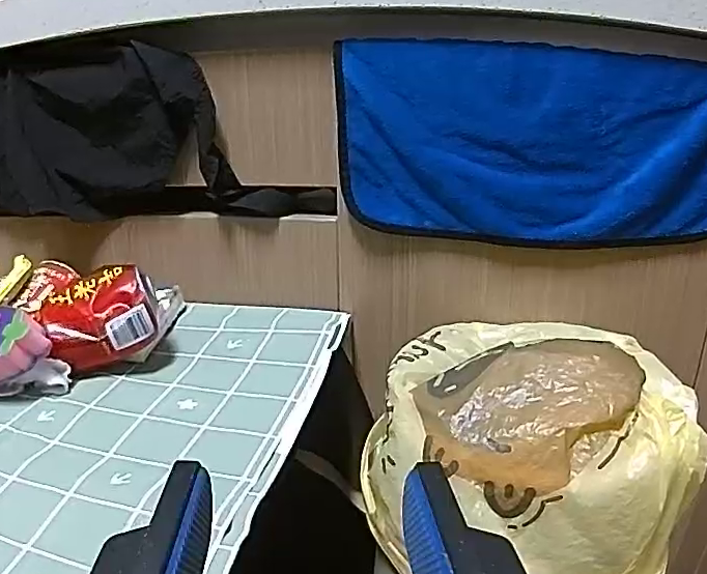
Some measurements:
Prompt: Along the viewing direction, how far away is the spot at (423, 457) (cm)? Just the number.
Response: 40.6

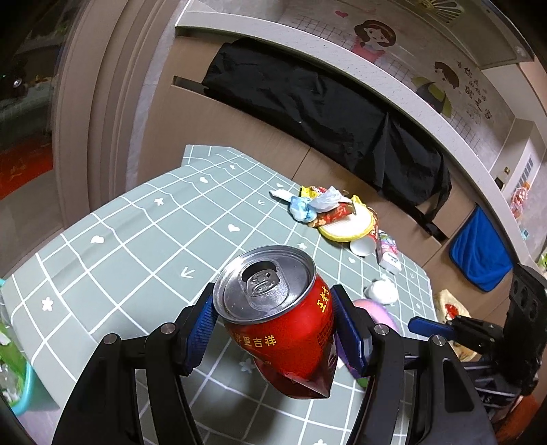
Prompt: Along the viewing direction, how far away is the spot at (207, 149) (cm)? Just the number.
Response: 48.2

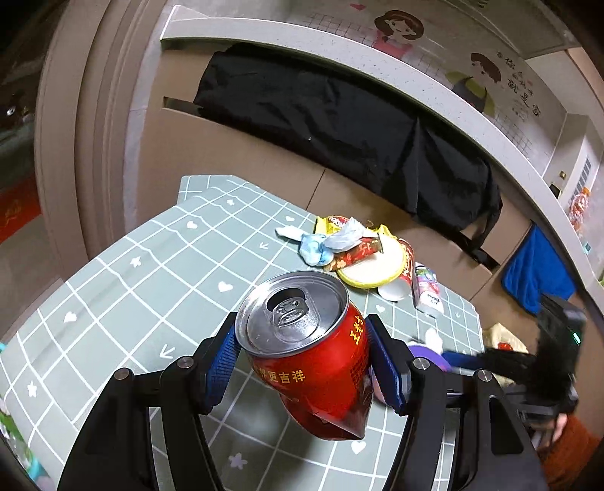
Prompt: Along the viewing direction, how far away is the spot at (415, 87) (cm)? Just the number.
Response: 26.5

